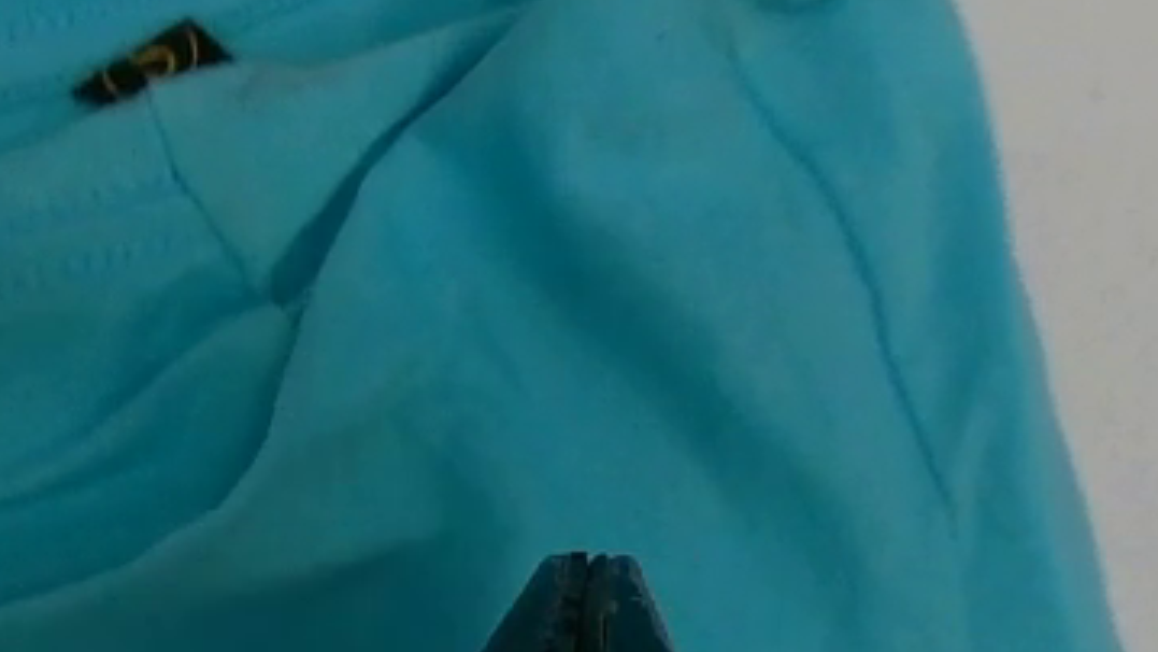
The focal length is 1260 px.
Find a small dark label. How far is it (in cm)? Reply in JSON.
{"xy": [179, 50], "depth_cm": 16.2}
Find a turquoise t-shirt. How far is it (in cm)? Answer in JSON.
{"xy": [79, 459], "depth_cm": 15.1}
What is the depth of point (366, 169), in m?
0.17
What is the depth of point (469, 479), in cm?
17.4
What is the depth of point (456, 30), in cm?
17.4
